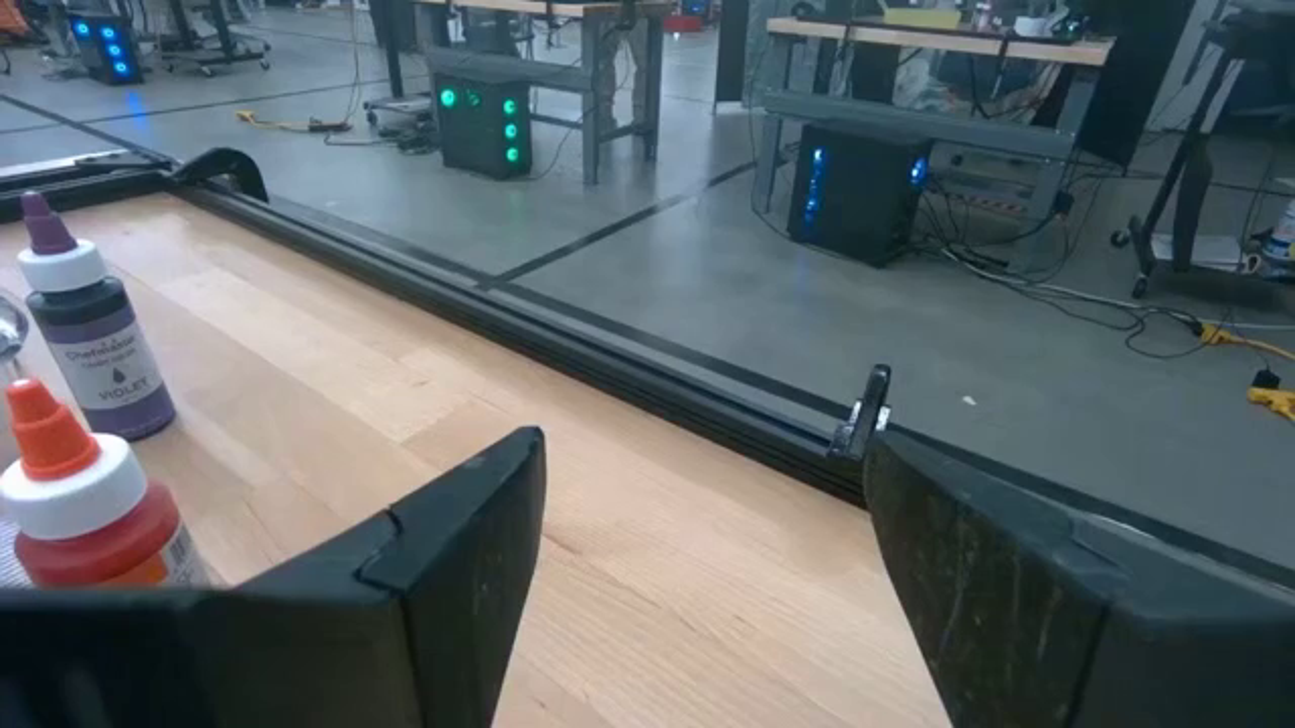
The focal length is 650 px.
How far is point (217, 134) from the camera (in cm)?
402.0
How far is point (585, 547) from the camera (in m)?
0.269
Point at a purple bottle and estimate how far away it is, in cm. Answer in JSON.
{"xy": [92, 334], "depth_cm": 29.3}
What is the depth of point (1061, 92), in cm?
239.7
